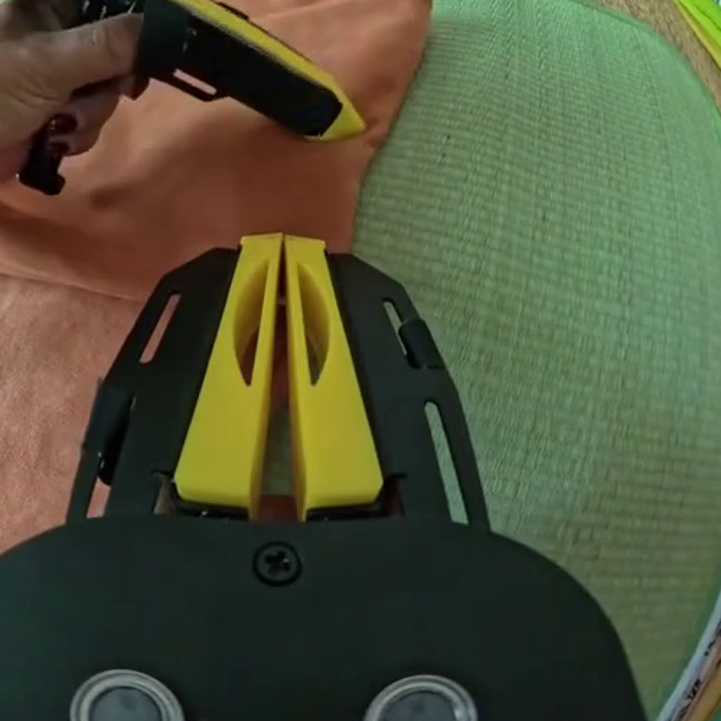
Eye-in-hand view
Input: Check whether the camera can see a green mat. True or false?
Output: True.
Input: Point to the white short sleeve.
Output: This photo doesn't show any white short sleeve.
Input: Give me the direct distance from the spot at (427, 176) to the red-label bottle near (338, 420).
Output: I'd need a view that shows the red-label bottle, and this one doesn't.
